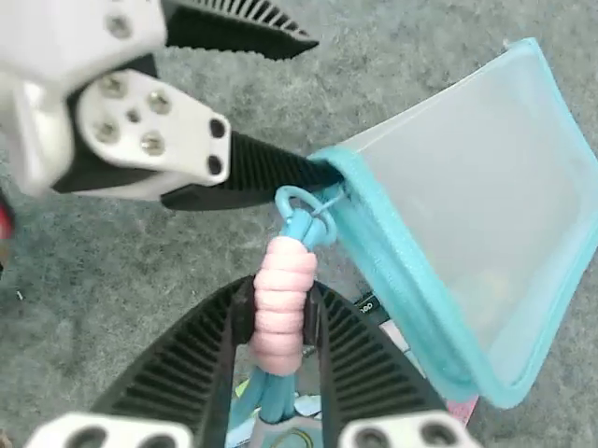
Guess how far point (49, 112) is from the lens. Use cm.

9.5 cm.

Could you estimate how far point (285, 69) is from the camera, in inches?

10.6 in.

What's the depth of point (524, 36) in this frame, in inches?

11.9 in.

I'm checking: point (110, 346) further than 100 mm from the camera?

Yes.

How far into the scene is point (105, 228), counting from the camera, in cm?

24.1 cm.

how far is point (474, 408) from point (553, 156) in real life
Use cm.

17.1 cm.

